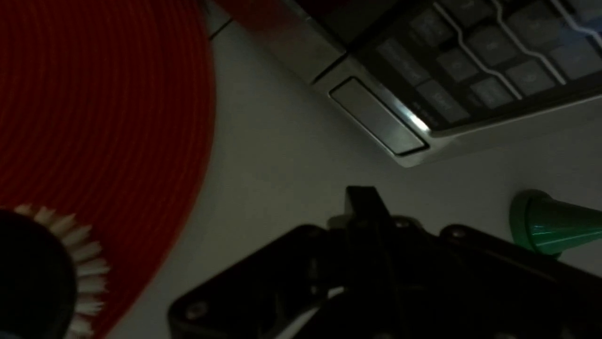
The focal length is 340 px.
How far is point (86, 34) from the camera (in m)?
0.18
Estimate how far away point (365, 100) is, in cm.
20.3
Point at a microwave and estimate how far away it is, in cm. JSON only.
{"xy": [458, 76], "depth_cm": 16.0}
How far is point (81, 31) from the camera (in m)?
0.18
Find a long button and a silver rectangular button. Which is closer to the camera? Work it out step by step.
Long button: at (431, 91), depth ~ 17.4 cm
Silver rectangular button: at (350, 94), depth ~ 20.5 cm
Comparison: 17.4 < 20.5
Closer to the camera: long button
